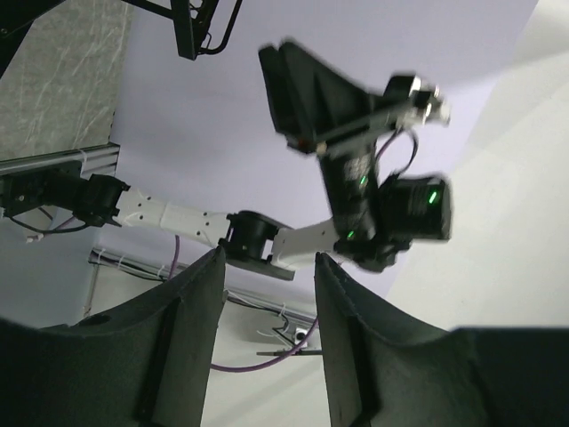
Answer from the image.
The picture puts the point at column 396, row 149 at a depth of 95cm.
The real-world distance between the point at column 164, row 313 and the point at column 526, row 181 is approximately 125cm.
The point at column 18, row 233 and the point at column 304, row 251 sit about 49cm from each other.
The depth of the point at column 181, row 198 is 94cm.
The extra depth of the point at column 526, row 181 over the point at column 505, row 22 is 19cm.
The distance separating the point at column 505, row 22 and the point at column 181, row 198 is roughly 94cm.
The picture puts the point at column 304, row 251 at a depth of 51cm.
